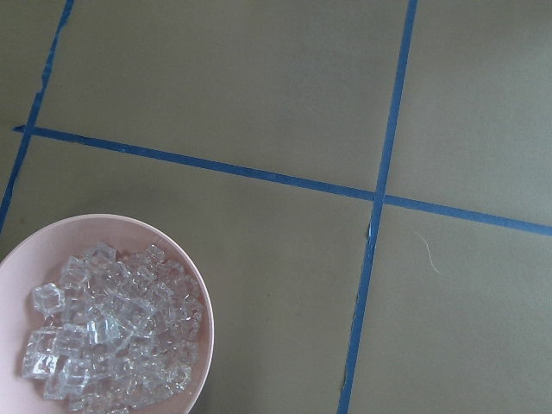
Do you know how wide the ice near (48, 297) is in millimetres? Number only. 29
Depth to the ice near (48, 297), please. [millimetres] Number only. 384
